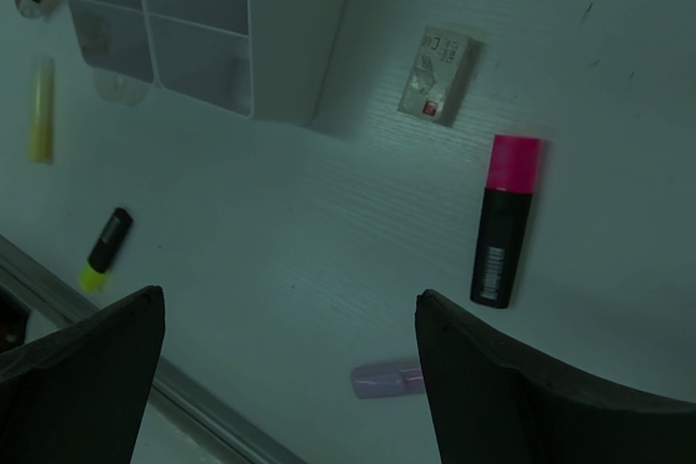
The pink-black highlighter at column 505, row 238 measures 2.6 cm across.
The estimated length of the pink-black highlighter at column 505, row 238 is 10.3 cm.
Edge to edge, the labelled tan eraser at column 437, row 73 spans 3.5 cm.
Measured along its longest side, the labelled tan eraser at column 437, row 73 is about 5.5 cm.
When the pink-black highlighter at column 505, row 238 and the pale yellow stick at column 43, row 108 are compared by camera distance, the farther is the pale yellow stick.
